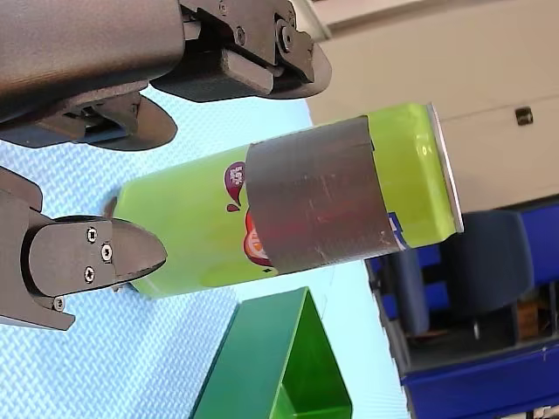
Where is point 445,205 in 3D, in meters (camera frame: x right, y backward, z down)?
(0.074, -0.197, -0.012)

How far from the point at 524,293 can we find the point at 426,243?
7.280ft

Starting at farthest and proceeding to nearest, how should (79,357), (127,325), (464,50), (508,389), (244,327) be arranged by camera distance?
(508,389) > (464,50) > (244,327) > (127,325) > (79,357)

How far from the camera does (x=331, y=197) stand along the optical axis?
0.21 m

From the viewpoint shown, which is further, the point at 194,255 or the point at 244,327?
the point at 244,327

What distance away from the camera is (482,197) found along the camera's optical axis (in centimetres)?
233.8

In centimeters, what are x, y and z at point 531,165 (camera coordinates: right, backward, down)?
(125.8, -220.6, -31.6)

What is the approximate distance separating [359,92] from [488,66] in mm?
572

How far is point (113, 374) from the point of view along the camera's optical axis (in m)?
0.23

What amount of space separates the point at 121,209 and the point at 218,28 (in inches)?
5.02

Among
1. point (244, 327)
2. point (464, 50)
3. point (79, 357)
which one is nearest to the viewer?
point (79, 357)

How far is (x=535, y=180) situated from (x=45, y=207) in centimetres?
244.6

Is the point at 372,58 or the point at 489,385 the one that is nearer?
the point at 372,58

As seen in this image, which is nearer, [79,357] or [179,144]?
[79,357]

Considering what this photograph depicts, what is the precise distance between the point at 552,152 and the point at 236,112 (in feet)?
7.21

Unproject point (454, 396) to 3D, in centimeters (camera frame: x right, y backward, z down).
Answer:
(116.7, -287.1, 84.8)

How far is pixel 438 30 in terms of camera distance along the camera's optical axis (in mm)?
2074

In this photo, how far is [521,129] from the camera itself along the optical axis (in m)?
2.15

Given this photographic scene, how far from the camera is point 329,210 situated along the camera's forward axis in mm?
208

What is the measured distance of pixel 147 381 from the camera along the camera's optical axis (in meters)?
0.25

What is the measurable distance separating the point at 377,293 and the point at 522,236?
65.0cm

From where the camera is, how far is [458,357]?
288.9 centimetres

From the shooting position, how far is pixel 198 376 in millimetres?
296
